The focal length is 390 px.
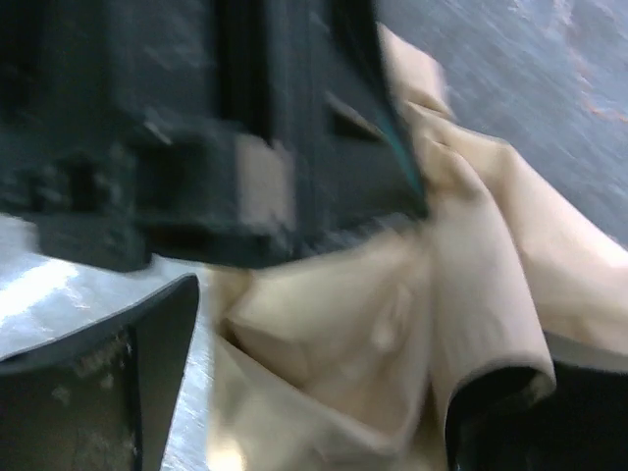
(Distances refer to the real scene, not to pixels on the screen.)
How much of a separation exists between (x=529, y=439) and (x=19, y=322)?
0.208 m

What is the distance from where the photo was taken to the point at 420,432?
0.416ft

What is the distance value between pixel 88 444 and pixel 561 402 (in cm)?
9.1

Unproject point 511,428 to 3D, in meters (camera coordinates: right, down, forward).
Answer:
(0.043, 0.041, 0.082)

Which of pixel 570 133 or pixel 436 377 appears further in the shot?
pixel 570 133

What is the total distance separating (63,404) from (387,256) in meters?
0.101

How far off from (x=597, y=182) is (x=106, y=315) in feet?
0.711

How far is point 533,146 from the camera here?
5.94 inches

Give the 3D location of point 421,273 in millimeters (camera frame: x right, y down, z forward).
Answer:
(37, 12, 131)

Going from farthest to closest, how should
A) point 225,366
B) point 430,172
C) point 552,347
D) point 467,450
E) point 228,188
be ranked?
point 225,366 → point 430,172 → point 467,450 → point 552,347 → point 228,188

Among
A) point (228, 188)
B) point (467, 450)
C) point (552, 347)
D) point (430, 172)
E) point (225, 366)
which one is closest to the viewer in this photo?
point (228, 188)

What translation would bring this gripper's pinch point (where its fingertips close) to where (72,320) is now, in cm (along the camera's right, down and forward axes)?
(-10.9, 2.1, 2.7)

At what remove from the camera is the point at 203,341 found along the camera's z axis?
0.173 m

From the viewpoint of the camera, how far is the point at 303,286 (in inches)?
5.81

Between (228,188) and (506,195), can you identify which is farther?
(506,195)

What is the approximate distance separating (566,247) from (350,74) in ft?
0.349

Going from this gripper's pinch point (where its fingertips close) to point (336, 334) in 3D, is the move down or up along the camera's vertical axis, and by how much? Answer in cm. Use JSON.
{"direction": "down", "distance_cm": 1.9}

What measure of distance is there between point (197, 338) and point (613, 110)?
0.638 ft

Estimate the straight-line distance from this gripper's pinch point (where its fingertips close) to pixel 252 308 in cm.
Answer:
2.5

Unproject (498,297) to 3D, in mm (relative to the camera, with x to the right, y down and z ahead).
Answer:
(49, 16, 101)

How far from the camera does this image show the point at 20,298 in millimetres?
177

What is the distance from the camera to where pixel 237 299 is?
0.517 feet

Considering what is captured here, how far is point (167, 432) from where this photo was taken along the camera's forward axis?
0.120 metres

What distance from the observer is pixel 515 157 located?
138 mm

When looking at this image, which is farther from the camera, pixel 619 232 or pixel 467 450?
pixel 619 232

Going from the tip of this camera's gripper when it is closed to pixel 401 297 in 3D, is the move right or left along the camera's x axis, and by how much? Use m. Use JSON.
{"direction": "right", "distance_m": 0.033}

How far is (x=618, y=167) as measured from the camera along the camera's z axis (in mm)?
150
